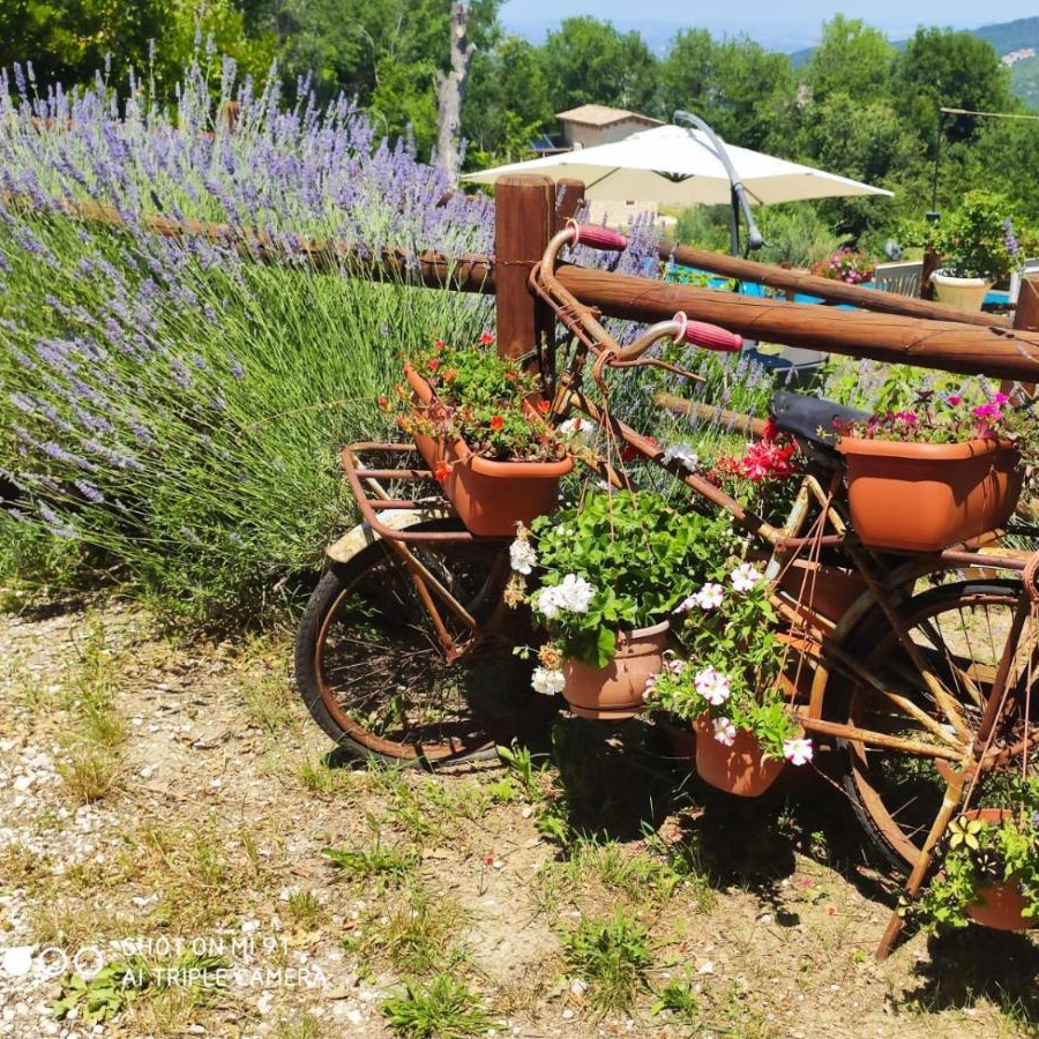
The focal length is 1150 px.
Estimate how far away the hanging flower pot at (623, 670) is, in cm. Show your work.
Edges: (563, 666), (661, 666)
Real span ≈ 24.1 cm
Span in pixels = 661 - 563 = 98 px
Distance = focal length × real span / span in pixels = 1150 × 24.1 / 98 = 282.8 cm
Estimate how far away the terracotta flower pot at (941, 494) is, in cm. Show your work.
Edges: (845, 486), (1021, 489)
Real span ≈ 37.4 cm
Span in pixels = √((1021 - 845)² + (489 - 486)²) = 176 px
Distance = focal length × real span / span in pixels = 1150 × 37.4 / 176 = 244.4 cm
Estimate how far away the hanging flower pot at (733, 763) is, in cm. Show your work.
Edges: (694, 741), (784, 768)
Real span ≈ 23.1 cm
Span in pixels = √((784 - 694)² + (768 - 741)²) = 94 px
Distance = focal length × real span / span in pixels = 1150 × 23.1 / 94 = 282.6 cm
